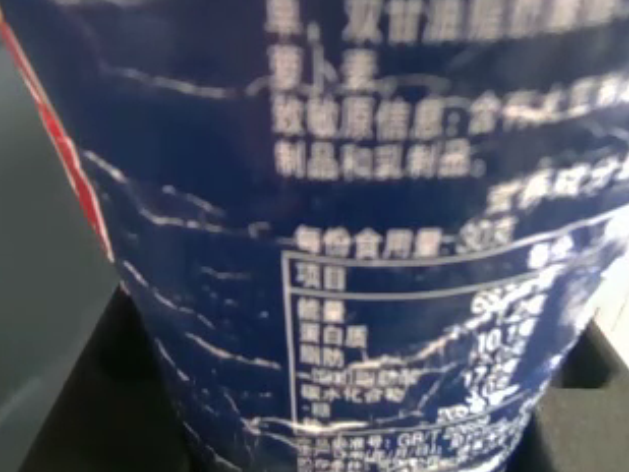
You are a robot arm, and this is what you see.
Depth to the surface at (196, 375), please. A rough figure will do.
Approximately 6 cm
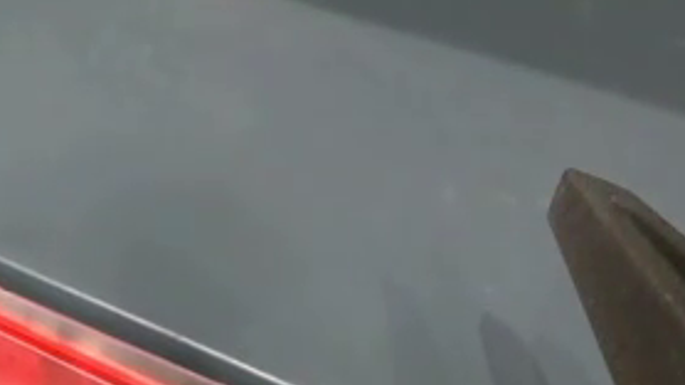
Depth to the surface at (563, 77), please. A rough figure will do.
Approximately 27 cm
